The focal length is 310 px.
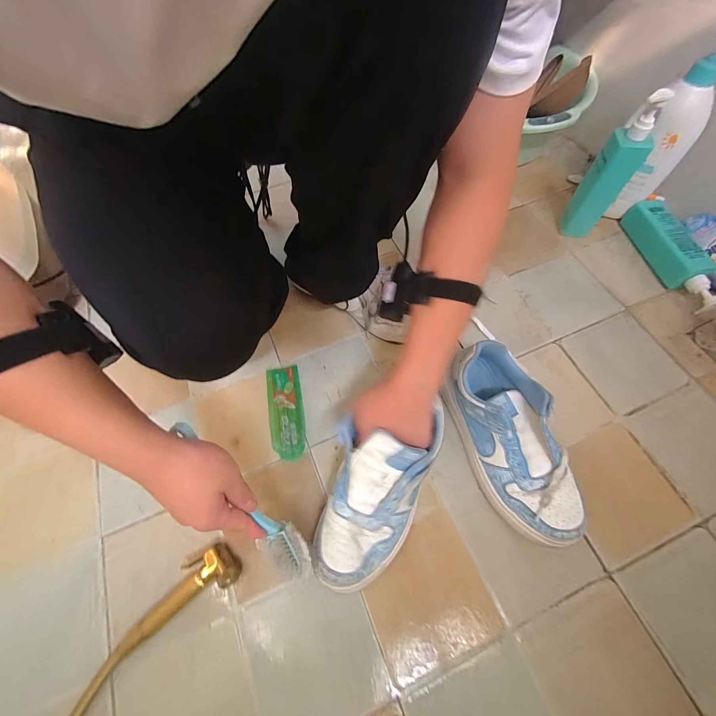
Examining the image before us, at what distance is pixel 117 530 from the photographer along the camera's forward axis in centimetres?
43.4

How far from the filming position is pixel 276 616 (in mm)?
388

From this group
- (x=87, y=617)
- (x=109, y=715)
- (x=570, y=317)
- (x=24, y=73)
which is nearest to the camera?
(x=24, y=73)

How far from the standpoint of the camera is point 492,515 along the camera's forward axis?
42.6 cm

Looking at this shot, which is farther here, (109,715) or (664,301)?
(664,301)

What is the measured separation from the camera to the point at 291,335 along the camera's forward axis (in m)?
0.553

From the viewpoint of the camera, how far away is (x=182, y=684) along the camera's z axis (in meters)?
0.363

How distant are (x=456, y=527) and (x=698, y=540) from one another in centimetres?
33.1

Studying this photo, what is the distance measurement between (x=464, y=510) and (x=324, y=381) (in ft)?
0.924

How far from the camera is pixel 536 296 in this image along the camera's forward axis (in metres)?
0.589

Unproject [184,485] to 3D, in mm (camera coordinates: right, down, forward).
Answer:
(-155, 114, 277)

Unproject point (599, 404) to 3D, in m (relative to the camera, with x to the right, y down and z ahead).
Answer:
(0.383, 0.073, 0.494)

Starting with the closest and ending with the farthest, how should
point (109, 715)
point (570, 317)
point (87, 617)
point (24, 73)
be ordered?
1. point (24, 73)
2. point (109, 715)
3. point (87, 617)
4. point (570, 317)

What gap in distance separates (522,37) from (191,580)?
638 mm

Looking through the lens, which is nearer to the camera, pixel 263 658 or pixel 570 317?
pixel 263 658

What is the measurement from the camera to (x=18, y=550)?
0.421 meters

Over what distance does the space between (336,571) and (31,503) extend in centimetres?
45.7

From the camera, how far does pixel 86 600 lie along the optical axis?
398 millimetres

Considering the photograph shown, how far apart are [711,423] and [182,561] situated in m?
0.794

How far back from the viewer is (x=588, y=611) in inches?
15.38

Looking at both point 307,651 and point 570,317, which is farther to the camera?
point 570,317

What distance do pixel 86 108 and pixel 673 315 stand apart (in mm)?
839

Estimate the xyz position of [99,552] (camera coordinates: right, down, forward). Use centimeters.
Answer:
(-35.1, 26.3, 42.3)
